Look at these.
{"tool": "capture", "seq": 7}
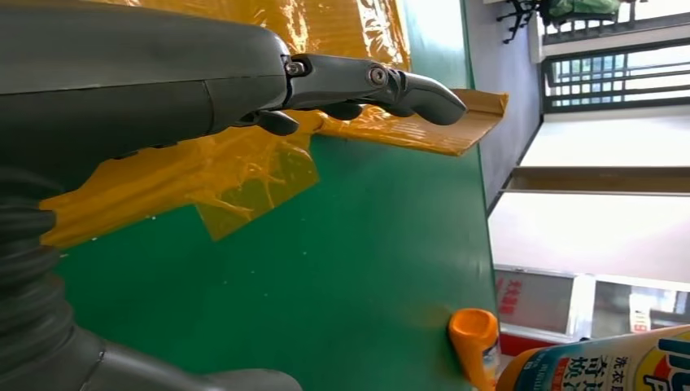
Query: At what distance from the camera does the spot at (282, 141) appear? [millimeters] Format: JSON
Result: {"result_mm": 311}
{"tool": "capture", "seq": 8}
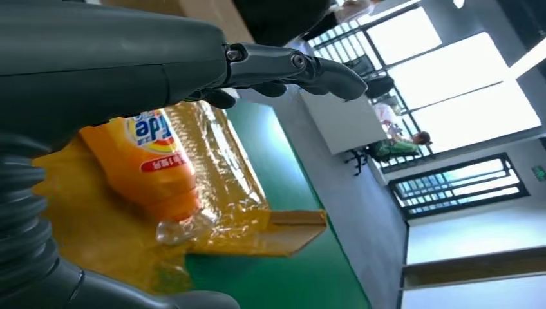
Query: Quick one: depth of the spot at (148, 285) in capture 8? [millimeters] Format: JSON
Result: {"result_mm": 301}
